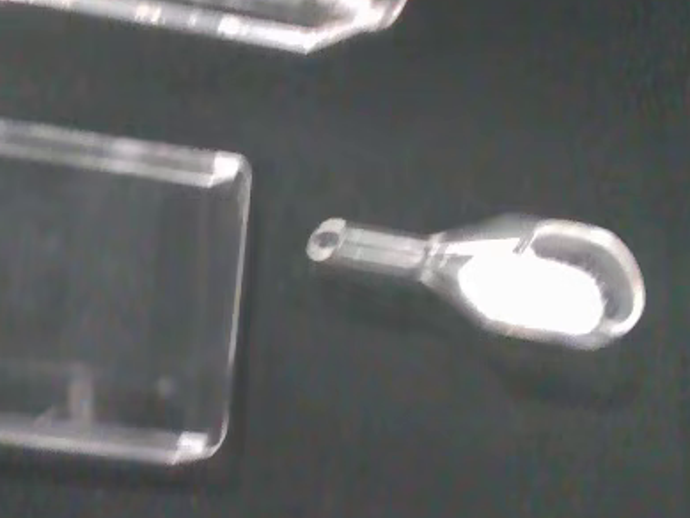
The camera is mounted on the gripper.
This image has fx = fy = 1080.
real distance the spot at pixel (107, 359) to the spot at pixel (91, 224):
4 cm
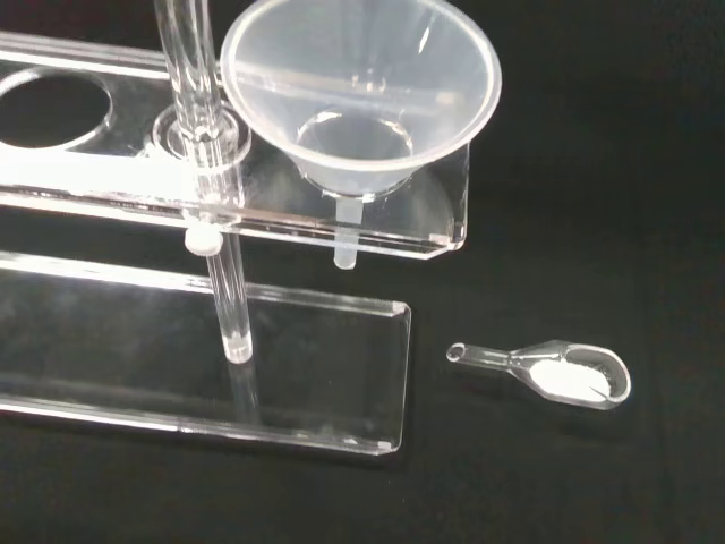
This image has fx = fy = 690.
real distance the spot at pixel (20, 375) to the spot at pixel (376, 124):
26 cm
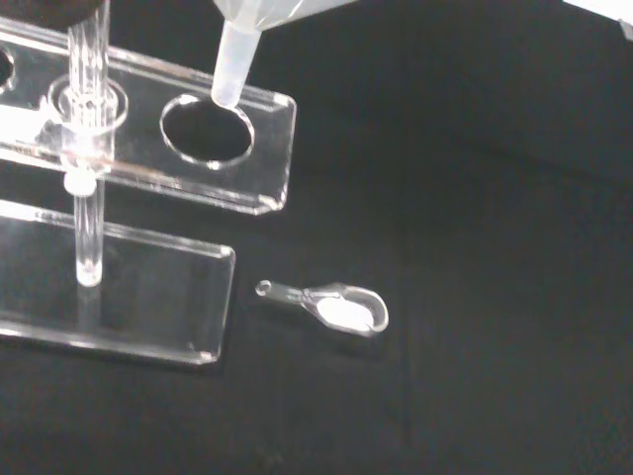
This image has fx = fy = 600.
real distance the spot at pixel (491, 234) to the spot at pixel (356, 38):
27 cm
